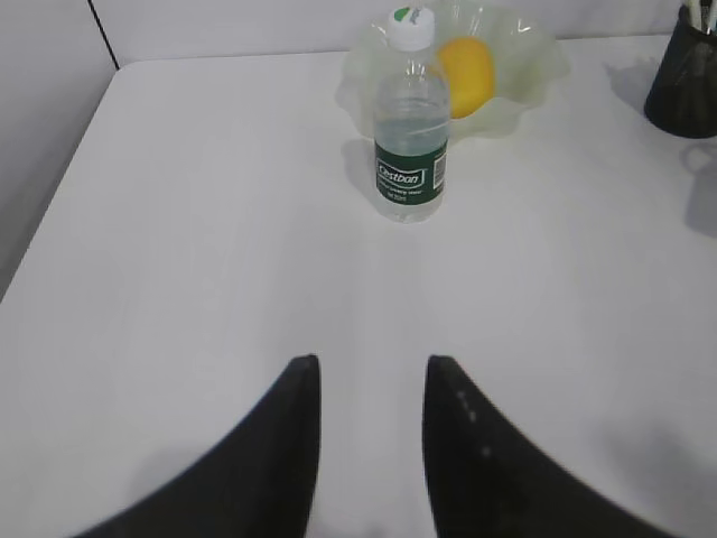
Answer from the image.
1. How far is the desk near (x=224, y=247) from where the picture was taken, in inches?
Roughly 18.4 in from the viewpoint.
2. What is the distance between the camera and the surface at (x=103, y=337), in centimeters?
Approximately 41.2 cm.
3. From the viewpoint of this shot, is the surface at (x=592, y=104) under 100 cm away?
Yep.
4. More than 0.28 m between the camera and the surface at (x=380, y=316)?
Yep.
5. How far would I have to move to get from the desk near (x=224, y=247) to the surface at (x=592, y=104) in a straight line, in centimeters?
I get 39.7 cm.
